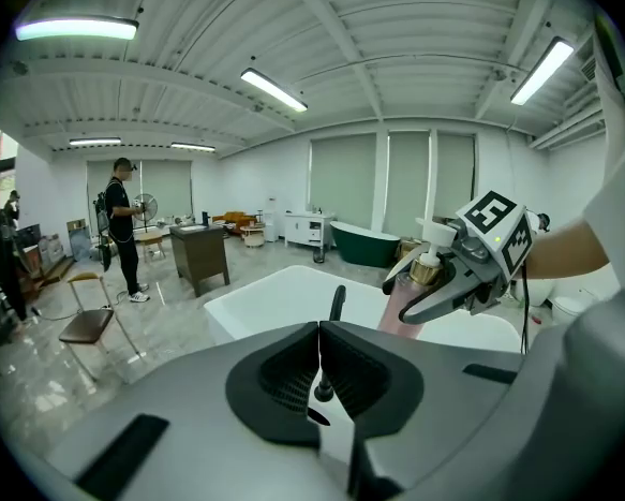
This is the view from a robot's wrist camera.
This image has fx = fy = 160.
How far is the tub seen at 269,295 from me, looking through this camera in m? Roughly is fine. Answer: 1.0 m
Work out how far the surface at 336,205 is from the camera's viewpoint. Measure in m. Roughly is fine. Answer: 3.5 m
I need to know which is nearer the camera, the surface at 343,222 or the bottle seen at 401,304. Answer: the bottle seen at 401,304
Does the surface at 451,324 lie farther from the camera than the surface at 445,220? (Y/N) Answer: N
